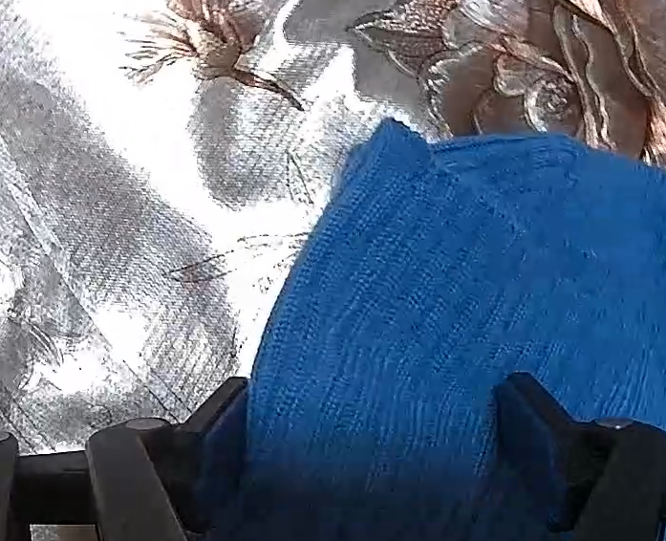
So how far is the point at (x=37, y=483) from the point at (x=35, y=421)? Use inches. A rough figure will do. Number only.
Answer: 3
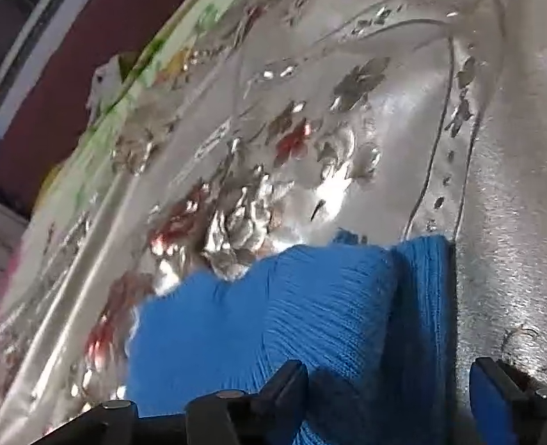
So how far is the point at (x=340, y=428) from the point at (x=10, y=186)? Use inches. A rough figure will do. Number only.
Answer: 100
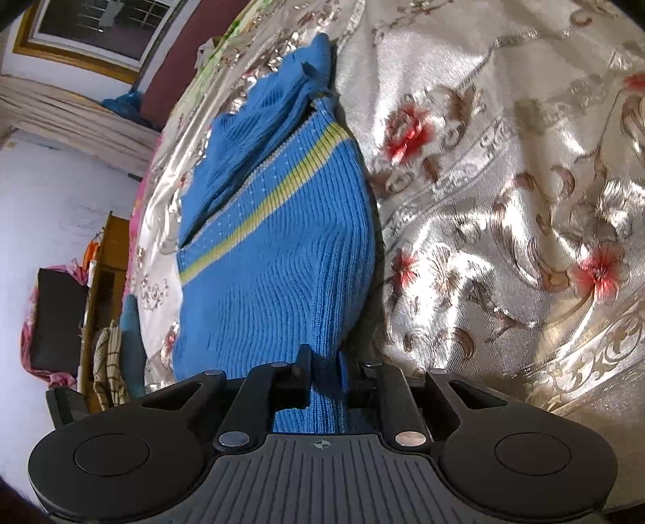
So how far is the point at (x=356, y=46) from the point at (x=390, y=391)? Use inches. A rough figure will do. Number only.
Answer: 12
